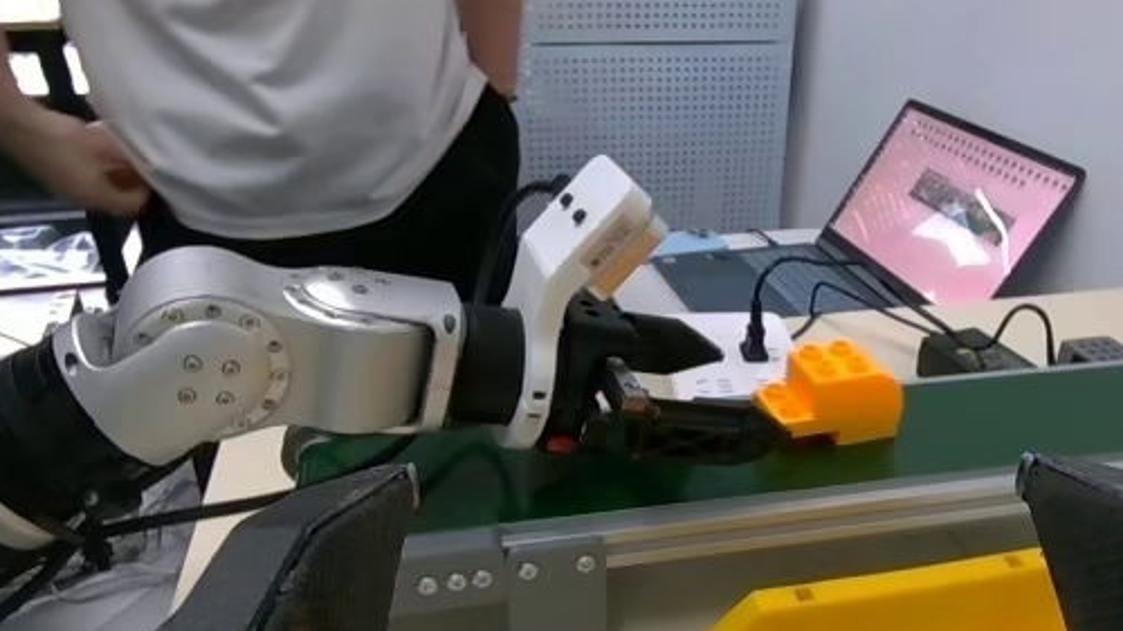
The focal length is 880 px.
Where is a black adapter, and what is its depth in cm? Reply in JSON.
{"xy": [969, 353], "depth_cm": 60.9}
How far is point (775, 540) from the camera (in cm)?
38.4
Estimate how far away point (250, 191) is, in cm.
80.0
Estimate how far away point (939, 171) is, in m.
1.117
